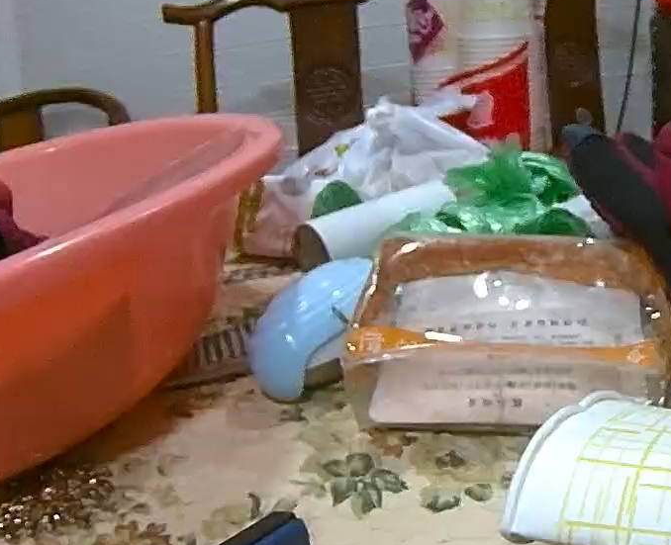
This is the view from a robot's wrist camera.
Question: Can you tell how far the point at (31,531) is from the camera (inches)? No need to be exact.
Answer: The point at (31,531) lies at roughly 10 in from the camera.

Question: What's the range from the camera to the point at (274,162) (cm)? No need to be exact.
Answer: The point at (274,162) has a depth from the camera of 32 cm.

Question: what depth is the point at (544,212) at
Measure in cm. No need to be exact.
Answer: The point at (544,212) has a depth from the camera of 35 cm.

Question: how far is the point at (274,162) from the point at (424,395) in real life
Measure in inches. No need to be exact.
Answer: The point at (424,395) and the point at (274,162) are 5 in apart.

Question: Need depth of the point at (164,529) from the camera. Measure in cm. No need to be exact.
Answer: The distance from the camera to the point at (164,529) is 25 cm.

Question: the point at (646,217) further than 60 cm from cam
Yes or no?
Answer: No.

